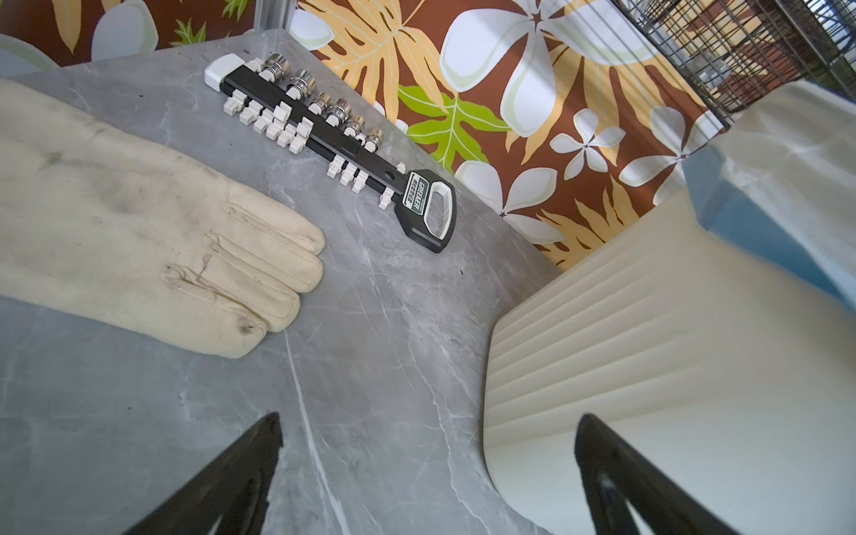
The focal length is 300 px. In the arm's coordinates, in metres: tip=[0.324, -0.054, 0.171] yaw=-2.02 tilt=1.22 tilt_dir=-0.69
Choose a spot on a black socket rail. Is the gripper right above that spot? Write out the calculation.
Black socket rail: pixel (333, 139)
Where the gripper would land: (291, 484)
Error right in the image: about -0.041 m (measured parallel to the ground, though from here the point appears right of the landing spot)
Error up in the image: about 0.319 m
Image right, in the arm's axes = (cos(yaw), sin(yaw)) = (cos(-2.02), sin(-2.02)) = (-0.434, -0.901)
Image up, in the arm's axes = (-sin(yaw), cos(yaw)) = (0.901, -0.434)
Move = error right * image right + error up * image up = -0.041 * (-0.434, -0.901) + 0.319 * (0.901, -0.434) = (0.305, -0.102) m
New position = tip + move = (0.324, -0.054) + (0.305, -0.102) = (0.629, -0.156) m
Distance to move = sqrt(0.305^2 + (-0.102)^2) = 0.322 m
Lined up (within 0.02 m)? 0.322 >= 0.02, so no
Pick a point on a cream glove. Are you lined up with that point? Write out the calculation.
Cream glove: pixel (139, 222)
Where the gripper would land: (291, 484)
Error right in the image: about -0.143 m
Error up in the image: about 0.134 m
Image right, in the arm's axes = (cos(yaw), sin(yaw)) = (cos(-2.02), sin(-2.02)) = (-0.434, -0.901)
Image up, in the arm's axes = (-sin(yaw), cos(yaw)) = (0.901, -0.434)
Move = error right * image right + error up * image up = -0.143 * (-0.434, -0.901) + 0.134 * (0.901, -0.434) = (0.183, 0.071) m
New position = tip + move = (0.324, -0.054) + (0.183, 0.071) = (0.507, 0.017) m
Distance to move = sqrt(0.183^2 + 0.071^2) = 0.196 m
Lined up (within 0.02 m)? 0.196 >= 0.02, so no
